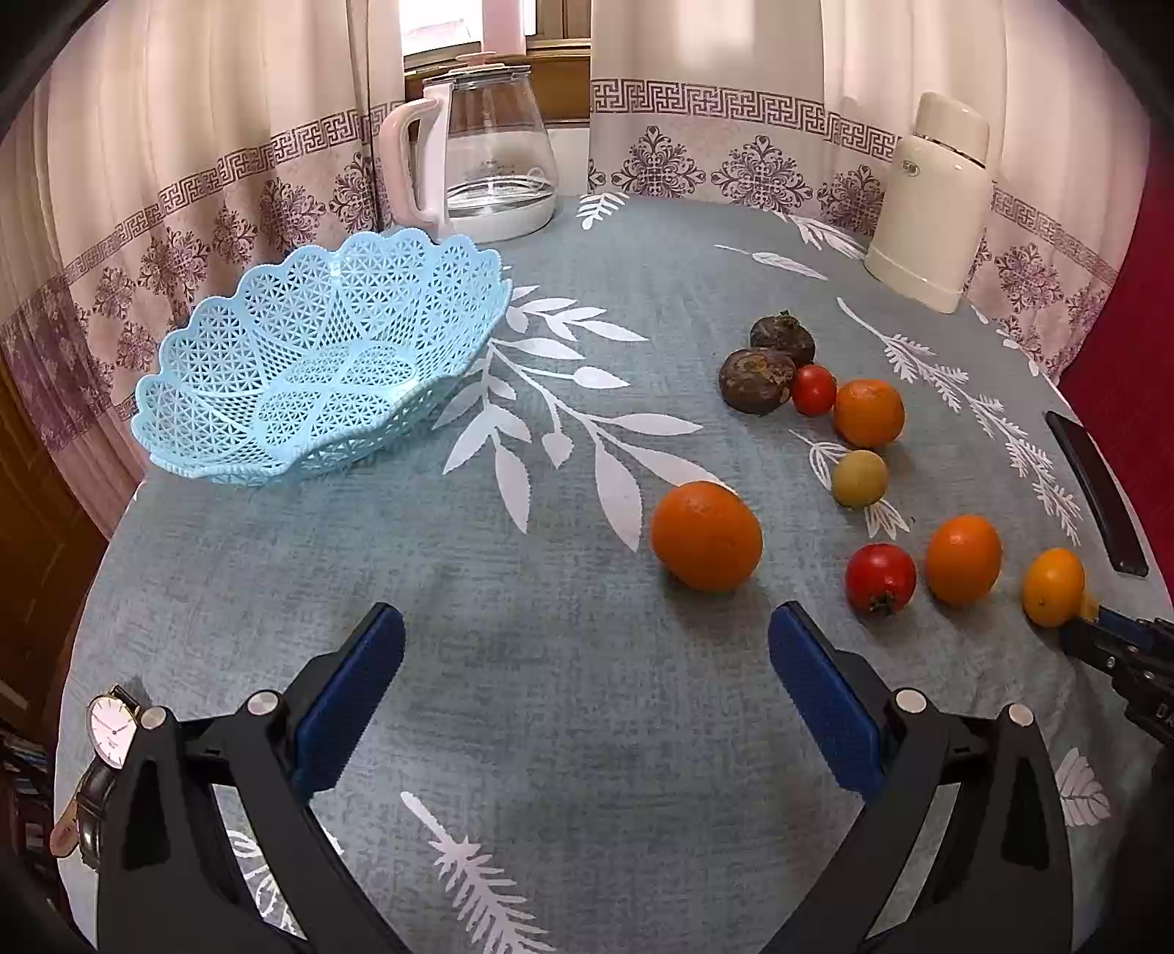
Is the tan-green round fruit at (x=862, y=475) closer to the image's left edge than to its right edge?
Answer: no
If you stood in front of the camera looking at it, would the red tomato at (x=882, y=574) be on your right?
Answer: no
